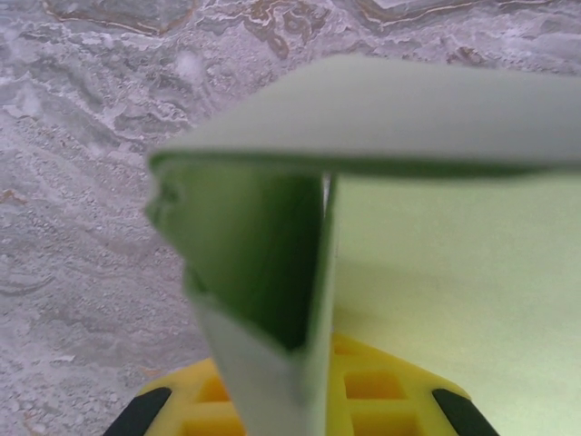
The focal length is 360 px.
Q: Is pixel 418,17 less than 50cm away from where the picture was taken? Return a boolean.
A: True
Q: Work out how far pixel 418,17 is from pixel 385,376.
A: Approximately 24.2cm.
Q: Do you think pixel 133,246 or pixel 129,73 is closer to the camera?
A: Pixel 133,246.
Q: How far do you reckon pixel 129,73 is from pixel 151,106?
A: Approximately 2.7cm.
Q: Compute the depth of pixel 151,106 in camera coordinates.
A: Approximately 20.3cm.
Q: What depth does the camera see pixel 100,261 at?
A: Approximately 17.7cm.
